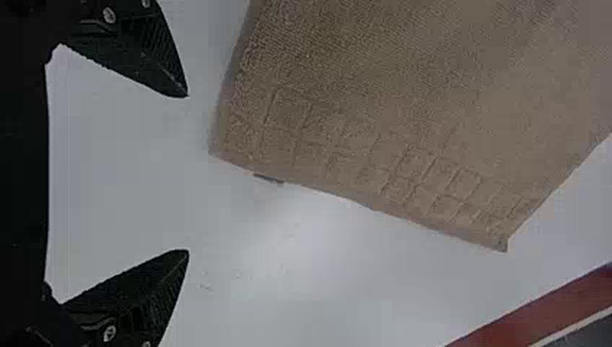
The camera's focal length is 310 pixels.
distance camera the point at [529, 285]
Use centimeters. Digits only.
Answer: 40.1
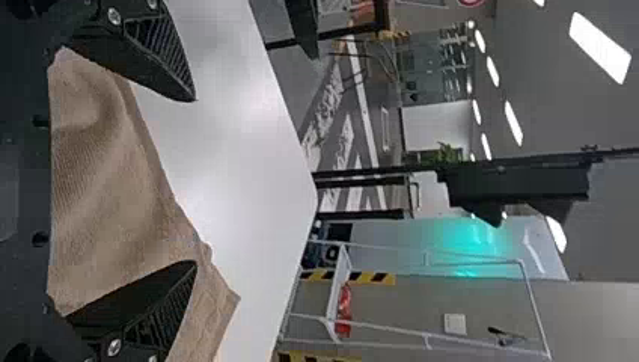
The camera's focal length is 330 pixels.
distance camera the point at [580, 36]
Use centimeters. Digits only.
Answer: 329.0
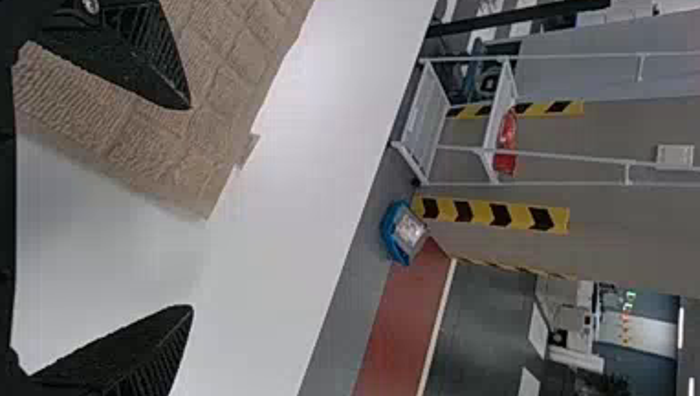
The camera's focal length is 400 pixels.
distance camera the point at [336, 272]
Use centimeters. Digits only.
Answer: 35.8
